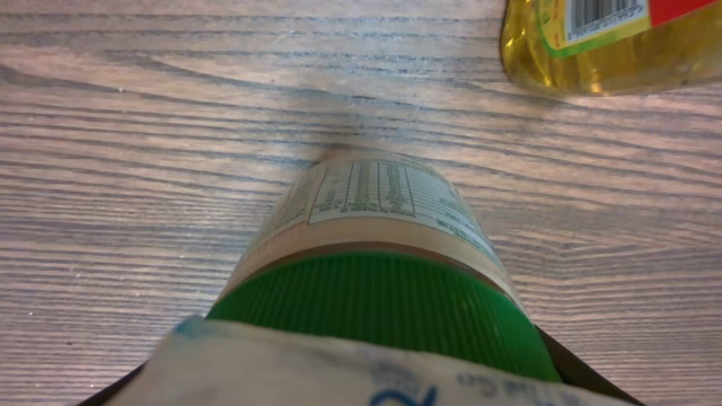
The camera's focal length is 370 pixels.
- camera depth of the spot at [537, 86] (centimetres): 15.2
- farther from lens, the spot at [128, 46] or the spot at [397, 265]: spot at [128, 46]
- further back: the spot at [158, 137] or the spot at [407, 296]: spot at [158, 137]
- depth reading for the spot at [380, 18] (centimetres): 15.5
